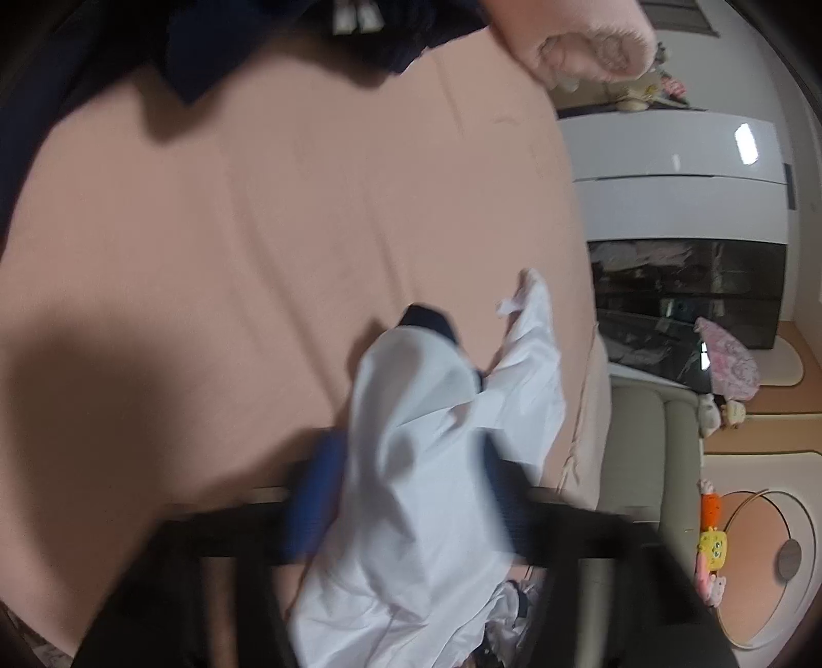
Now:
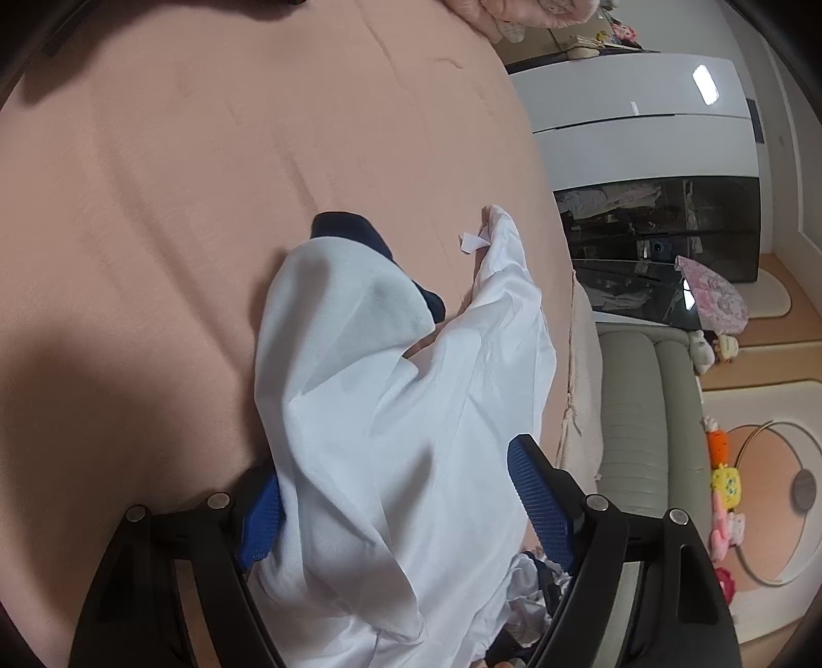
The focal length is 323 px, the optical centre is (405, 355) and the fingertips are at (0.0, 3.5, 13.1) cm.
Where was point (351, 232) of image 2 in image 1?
[434, 325]
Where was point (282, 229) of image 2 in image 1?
[373, 299]
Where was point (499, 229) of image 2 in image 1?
[532, 295]
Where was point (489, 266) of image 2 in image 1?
[519, 330]
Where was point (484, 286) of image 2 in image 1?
[512, 347]
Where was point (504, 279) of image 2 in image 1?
[530, 342]
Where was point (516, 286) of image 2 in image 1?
[538, 350]
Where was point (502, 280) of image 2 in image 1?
[528, 344]
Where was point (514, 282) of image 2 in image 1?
[538, 346]
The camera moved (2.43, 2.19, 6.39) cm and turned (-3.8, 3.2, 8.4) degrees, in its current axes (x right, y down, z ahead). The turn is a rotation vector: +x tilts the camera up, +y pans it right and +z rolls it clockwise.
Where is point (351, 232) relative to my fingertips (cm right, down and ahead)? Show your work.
Same point in image 1: (434, 325)
Lens distortion: too large to triangulate
Depth by eye: about 14.1 cm
Right of the camera: about -2.5 cm
Down from the camera: about -5.7 cm
From the fingertips = (right, down, depth) - fingertips = (-2.5, -5.7, 14.1) - (0.0, 3.5, 13.1) = (-2.5, -9.2, 1.0) cm
Between the fingers? no
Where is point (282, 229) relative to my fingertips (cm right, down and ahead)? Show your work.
Same point in image 1: (373, 299)
Lens distortion: too large to triangulate
Depth by eye: about 11.6 cm
Right of the camera: about -4.9 cm
Down from the camera: about -5.0 cm
From the fingertips = (right, down, depth) - fingertips = (-4.9, -5.0, 11.6) - (0.0, 3.5, 13.1) = (-4.9, -8.5, -1.5) cm
Between the fingers? no
